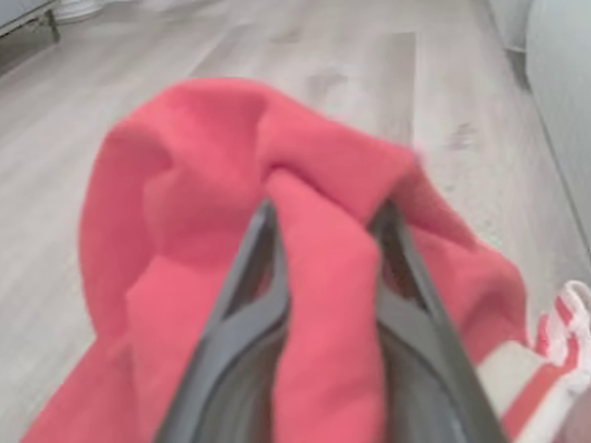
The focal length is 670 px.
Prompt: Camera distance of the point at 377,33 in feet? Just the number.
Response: 7.4

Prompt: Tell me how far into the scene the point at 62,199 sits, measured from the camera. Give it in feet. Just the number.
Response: 5.0

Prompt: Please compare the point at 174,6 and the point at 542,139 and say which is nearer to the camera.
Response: point at 542,139

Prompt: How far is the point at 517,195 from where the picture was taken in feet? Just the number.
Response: 4.1

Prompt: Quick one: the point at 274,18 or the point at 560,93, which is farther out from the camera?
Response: point at 274,18

